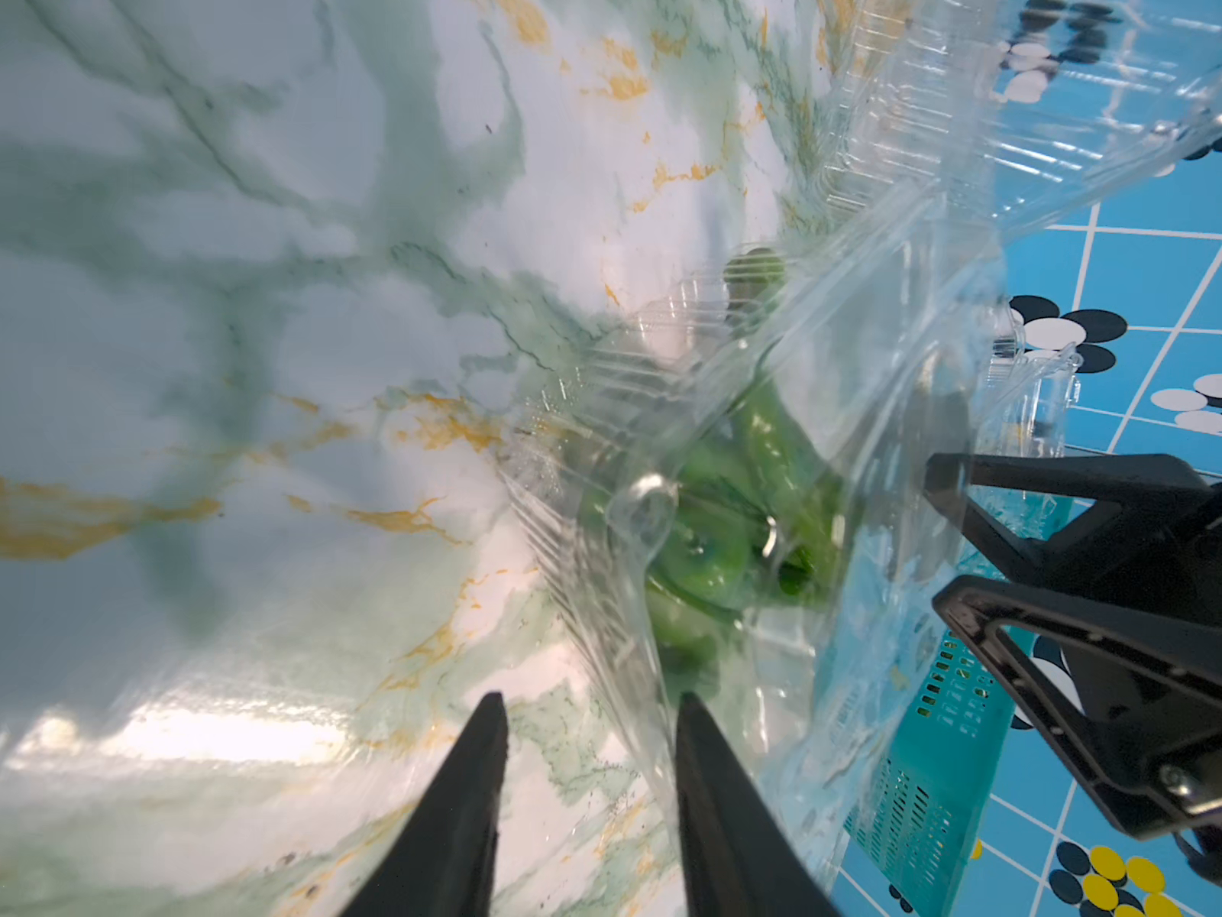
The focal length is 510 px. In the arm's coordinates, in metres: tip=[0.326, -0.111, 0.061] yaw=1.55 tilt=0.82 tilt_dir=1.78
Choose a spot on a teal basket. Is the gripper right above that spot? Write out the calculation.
Teal basket: pixel (915, 819)
Where the gripper would land: (437, 606)
Offset right in the picture: about 0.320 m
Offset up in the picture: about -0.296 m
Picture right, in the arm's axes = (cos(yaw), sin(yaw)) = (cos(1.55), sin(1.55)) = (0.021, 1.000)
Picture up, in the arm's axes = (-sin(yaw), cos(yaw)) = (-1.000, 0.021)
Move = offset right * picture right + offset up * picture up = 0.320 * (0.021, 1.000) + (-0.296) * (-1.000, 0.021) = (0.303, 0.314) m
New position = tip + move = (0.326, -0.111) + (0.303, 0.314) = (0.629, 0.203) m
Distance to move = sqrt(0.303^2 + 0.314^2) = 0.436 m
Lined up (within 0.02 m)? 0.436 >= 0.02, so no
